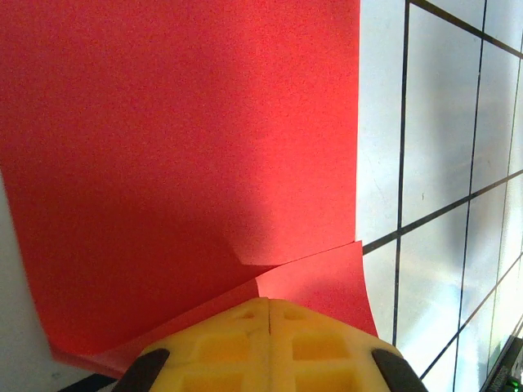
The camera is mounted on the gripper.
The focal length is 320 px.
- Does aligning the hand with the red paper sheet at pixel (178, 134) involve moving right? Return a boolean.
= false
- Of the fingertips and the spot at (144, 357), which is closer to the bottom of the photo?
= the spot at (144, 357)
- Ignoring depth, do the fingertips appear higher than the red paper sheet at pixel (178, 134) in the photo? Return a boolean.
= false
